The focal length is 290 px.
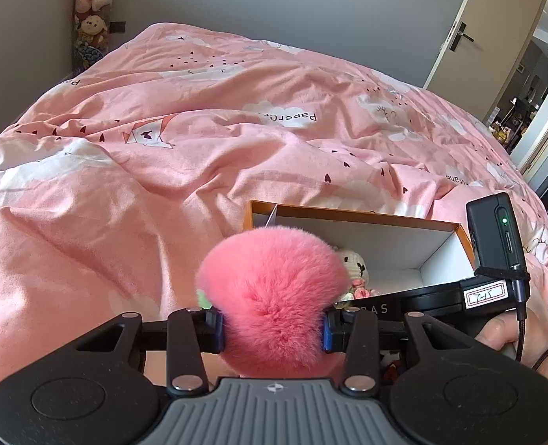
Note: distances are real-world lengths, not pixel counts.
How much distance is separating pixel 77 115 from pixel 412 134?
33.79 inches

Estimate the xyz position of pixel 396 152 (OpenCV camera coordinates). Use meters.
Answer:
(0.296, -0.170, 0.652)

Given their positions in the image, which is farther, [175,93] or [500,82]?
[500,82]

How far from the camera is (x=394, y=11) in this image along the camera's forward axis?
150.4 centimetres

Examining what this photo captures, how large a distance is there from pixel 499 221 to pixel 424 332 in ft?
0.405

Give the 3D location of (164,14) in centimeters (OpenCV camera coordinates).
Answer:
(-72.9, -139.4, 149.9)

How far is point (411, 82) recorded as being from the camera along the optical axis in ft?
6.182

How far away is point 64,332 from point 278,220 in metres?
0.225

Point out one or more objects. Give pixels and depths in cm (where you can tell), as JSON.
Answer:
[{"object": "handwritten label", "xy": [485, 295], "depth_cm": 14.3}, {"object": "thin black cable", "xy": [521, 332]}, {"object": "black box", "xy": [495, 235], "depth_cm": 14.8}]

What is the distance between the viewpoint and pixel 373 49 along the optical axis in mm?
1732

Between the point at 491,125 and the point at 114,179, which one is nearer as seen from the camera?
the point at 114,179

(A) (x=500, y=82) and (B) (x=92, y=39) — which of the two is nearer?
(B) (x=92, y=39)

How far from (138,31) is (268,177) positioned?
6.400 feet

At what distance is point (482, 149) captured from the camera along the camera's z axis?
0.955 m

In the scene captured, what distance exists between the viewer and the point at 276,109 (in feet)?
2.101

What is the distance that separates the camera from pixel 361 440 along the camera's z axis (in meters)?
0.043

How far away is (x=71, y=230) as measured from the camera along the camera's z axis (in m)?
0.229

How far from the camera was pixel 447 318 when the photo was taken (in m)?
0.154
